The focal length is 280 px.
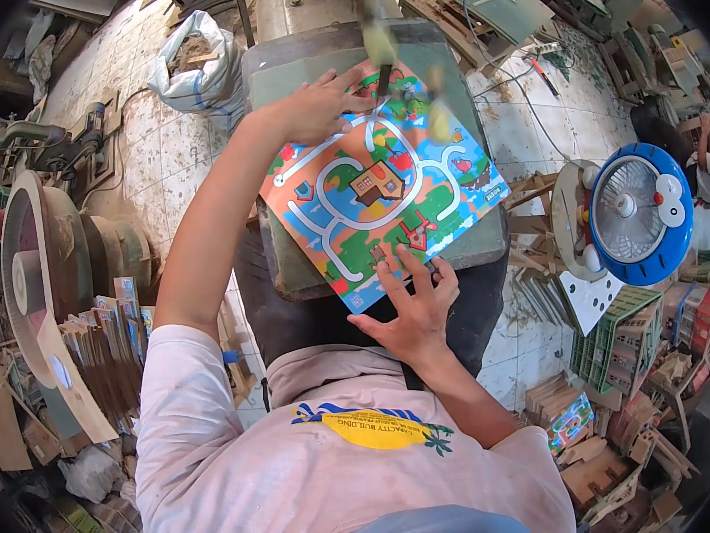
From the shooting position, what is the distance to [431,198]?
36.1cm

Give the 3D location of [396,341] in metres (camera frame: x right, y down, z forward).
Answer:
(0.055, 0.097, 0.346)

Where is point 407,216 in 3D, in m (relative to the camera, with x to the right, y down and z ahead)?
(0.071, -0.068, 0.366)

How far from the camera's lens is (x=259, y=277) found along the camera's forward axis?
0.521 m

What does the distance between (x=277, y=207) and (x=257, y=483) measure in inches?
13.15

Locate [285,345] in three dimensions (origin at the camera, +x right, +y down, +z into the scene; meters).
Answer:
(-0.129, 0.146, 0.484)

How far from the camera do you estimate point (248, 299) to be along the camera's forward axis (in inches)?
20.94

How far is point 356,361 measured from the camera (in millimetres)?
417

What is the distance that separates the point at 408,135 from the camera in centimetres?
35.3

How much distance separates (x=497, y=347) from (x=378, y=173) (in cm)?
105.5

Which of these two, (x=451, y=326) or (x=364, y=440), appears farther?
(x=451, y=326)

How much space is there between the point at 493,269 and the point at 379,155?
0.904 ft

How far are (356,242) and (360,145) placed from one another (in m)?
0.137

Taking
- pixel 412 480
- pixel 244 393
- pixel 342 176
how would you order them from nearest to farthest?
pixel 412 480 → pixel 342 176 → pixel 244 393

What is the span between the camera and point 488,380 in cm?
108.9

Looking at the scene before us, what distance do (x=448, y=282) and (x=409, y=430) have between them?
0.628ft

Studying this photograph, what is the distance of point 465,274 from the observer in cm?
43.8

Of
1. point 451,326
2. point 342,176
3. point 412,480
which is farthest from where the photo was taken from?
point 451,326

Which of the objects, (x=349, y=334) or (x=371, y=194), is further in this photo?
(x=349, y=334)

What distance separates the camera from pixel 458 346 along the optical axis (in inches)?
17.11

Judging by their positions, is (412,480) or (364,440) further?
(364,440)

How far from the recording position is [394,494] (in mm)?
170

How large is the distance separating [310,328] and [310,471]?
0.305 metres
